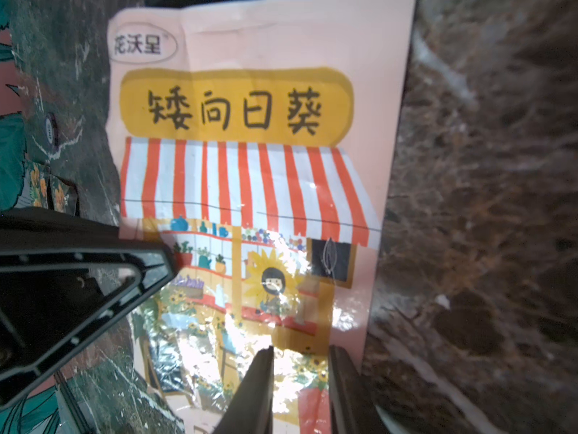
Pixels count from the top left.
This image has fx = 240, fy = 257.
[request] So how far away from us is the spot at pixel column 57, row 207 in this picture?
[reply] 0.322 meters from the camera.
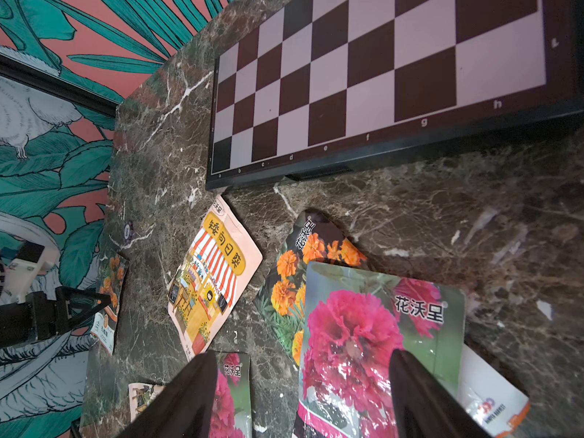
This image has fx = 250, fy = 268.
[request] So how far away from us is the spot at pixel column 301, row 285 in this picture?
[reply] 0.209 meters from the camera.
